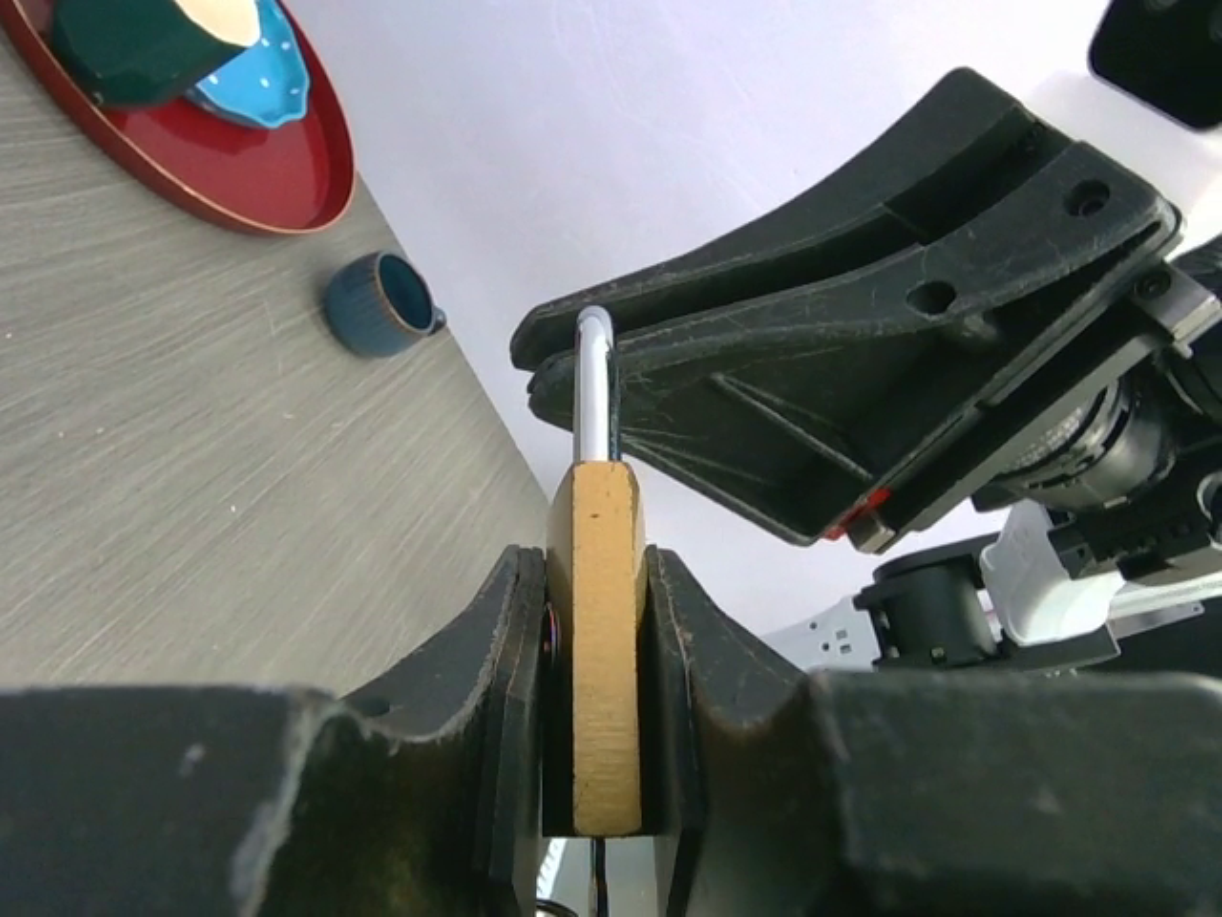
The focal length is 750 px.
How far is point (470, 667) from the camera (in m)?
0.084
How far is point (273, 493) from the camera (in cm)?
52.3
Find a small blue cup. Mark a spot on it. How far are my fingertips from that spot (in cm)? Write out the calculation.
Where the fingertips would meet: pixel (595, 554), depth ≈ 14.9 cm
Small blue cup: pixel (379, 310), depth ≈ 61.6 cm
Forward = object depth − fingertip depth = 61.6 − 14.9 = 46.7 cm
Right of the fingertips ≈ -18.9 cm
Down from the fingertips ≈ -14.4 cm
Total distance = √(forward² + right² + down²) = √(46.7² + (-18.9)² + (-14.4)²) = 52.4 cm
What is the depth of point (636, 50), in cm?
70.1
